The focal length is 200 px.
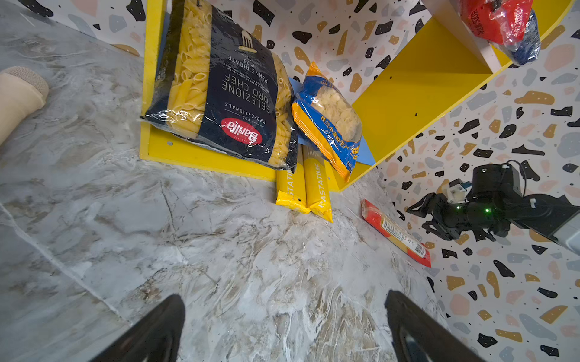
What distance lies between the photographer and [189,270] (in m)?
0.314

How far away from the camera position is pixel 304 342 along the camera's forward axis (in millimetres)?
355

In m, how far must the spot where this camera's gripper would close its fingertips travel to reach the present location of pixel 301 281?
0.338

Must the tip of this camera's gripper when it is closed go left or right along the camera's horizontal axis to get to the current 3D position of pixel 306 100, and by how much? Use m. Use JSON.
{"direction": "right", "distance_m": 0.035}

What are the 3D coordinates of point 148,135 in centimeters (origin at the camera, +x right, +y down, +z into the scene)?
(-21.7, -8.1, 31.9)

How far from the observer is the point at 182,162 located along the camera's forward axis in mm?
384

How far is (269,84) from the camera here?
1.052ft

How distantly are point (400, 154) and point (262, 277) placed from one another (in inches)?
30.82

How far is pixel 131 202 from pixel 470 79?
62.8 cm

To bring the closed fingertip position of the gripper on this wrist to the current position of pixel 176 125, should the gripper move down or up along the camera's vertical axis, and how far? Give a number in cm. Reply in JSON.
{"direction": "up", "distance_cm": 12.0}

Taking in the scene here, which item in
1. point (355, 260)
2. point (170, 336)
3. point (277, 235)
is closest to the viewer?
point (170, 336)

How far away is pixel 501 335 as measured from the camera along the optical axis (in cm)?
56.7

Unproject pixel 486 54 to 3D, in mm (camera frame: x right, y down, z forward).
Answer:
(309, -198, 315)

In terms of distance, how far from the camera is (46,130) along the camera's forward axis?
301 millimetres

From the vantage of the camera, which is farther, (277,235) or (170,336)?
(277,235)

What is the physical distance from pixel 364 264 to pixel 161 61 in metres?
0.563

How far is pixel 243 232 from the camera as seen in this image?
393mm

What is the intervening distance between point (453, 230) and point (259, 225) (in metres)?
0.483

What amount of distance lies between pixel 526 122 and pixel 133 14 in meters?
1.032

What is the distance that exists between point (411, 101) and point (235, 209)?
46.3 cm

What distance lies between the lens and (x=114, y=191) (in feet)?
1.019

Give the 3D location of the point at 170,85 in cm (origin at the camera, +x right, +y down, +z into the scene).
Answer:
(-13.1, -11.2, 23.1)

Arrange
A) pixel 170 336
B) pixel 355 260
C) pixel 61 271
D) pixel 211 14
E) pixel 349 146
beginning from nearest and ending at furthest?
pixel 170 336 → pixel 61 271 → pixel 211 14 → pixel 349 146 → pixel 355 260

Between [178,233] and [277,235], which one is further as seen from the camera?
[277,235]

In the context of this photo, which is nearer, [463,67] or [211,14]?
[211,14]

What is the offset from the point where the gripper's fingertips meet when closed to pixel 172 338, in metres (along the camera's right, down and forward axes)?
(-0.046, 0.006, -0.011)

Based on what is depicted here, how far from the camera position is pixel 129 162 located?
0.341 m
